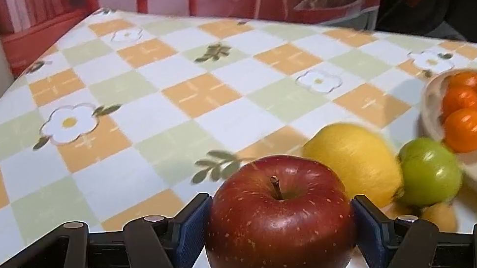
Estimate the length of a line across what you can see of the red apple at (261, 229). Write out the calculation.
True span ≈ 5.2 cm
Opposite edges: (206, 229), (355, 229)
Span in pixels = 355 − 206 = 149 px
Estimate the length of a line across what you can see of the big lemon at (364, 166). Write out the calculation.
True span ≈ 6.0 cm
Opposite edges: (322, 128), (395, 195)
Span in pixels = √((395 − 322)² + (195 − 128)²) = 99 px
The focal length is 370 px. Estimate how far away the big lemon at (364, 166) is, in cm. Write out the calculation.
Depth = focal length × true span ÷ span in pixels = 370 × 6.0 ÷ 99 = 22.4 cm
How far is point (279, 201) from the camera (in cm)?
12.3
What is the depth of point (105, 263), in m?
0.089
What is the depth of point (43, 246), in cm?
7.8
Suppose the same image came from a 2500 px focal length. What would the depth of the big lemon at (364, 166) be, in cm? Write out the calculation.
Depth = focal length × true span ÷ span in pixels = 2500 × 6.0 ÷ 99 = 151.5 cm
